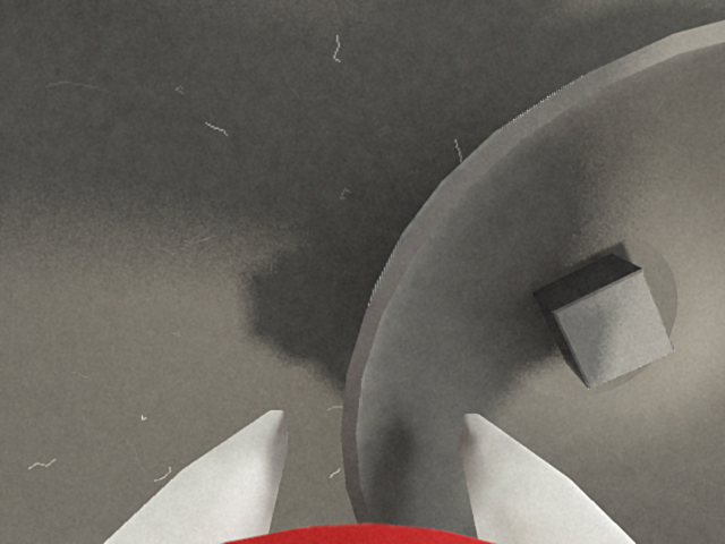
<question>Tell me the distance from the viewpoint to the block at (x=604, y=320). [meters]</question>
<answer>0.129</answer>
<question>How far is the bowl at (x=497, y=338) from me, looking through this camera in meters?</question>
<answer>0.150</answer>
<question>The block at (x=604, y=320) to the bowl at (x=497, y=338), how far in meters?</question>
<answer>0.033</answer>
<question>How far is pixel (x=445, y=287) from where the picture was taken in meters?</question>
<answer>0.135</answer>
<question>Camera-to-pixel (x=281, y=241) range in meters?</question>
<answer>0.146</answer>
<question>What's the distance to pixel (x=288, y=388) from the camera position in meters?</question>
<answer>0.161</answer>
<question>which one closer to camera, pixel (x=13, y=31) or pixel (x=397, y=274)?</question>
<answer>pixel (x=397, y=274)</answer>
